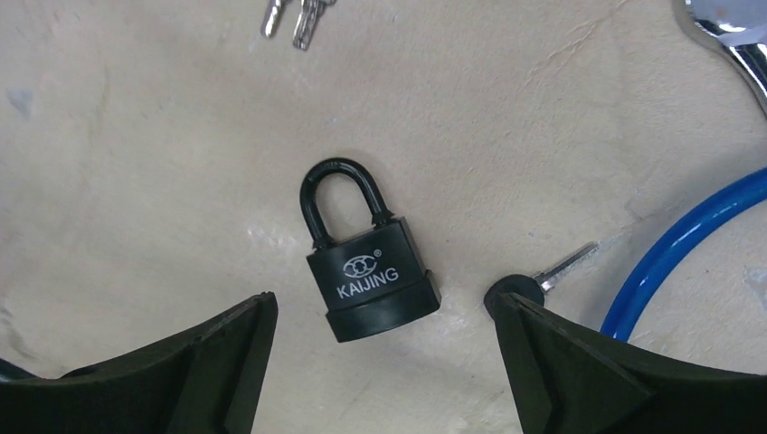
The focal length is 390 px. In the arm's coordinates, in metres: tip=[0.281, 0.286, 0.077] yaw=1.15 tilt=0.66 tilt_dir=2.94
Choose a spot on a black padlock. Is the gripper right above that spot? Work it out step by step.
Black padlock: pixel (374, 278)
Spot straight below the gripper: (400, 263)
Offset right in the picture ≈ -0.013 m
Offset up in the picture ≈ -0.007 m
Picture right, in the arm's axes = (cos(yaw), sin(yaw)) = (cos(1.15), sin(1.15)) = (0.408, 0.913)
Picture up, in the arm's axes = (-sin(yaw), cos(yaw)) = (-0.913, 0.408)
Move = offset right · picture right + offset up · picture up = -0.013 · (0.408, 0.913) + (-0.007) · (-0.913, 0.408) = (0.001, -0.015) m
Target = tip + move = (0.281, 0.286) + (0.001, -0.015) = (0.282, 0.271) m
Length of the move = √(0.001² + (-0.015)²) = 0.015 m
Lined up (within 0.02 m)? 0.015 < 0.02, so yes
